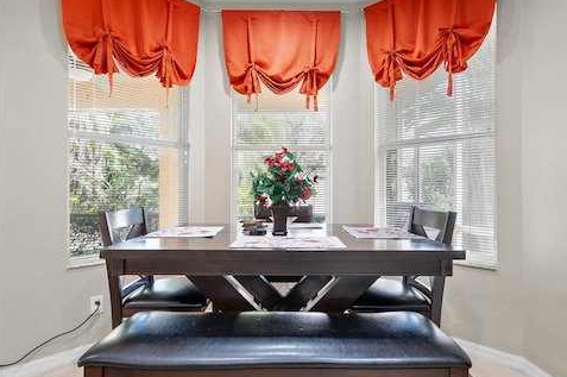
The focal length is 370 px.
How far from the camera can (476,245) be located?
2464 millimetres

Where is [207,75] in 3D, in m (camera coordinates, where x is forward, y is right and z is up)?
(3.14, -0.64, 0.95)

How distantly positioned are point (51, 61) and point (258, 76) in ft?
4.69

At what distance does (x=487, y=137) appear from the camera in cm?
242

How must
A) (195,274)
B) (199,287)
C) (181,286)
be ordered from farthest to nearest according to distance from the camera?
(181,286)
(199,287)
(195,274)

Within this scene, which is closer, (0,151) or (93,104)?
(0,151)

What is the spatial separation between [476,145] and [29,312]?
9.74 ft

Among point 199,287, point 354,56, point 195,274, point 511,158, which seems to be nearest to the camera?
point 195,274

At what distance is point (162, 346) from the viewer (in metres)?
1.11

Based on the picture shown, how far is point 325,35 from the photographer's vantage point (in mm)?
3053

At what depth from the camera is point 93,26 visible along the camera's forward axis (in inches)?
95.5

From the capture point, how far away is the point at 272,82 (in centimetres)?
302

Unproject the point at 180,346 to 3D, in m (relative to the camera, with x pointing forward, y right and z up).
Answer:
(1.11, -0.31, -0.48)

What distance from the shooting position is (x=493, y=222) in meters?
2.38

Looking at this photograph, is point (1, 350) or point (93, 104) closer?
point (1, 350)

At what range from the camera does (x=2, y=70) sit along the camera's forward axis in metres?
2.07

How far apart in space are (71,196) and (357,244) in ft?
6.39

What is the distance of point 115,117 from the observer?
2.67m

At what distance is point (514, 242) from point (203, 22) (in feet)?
9.29

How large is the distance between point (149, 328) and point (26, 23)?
2.00m

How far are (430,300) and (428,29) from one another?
1.91 metres

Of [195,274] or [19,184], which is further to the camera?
[19,184]

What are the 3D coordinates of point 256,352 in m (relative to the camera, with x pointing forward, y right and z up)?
(1.07, -0.08, -0.48)
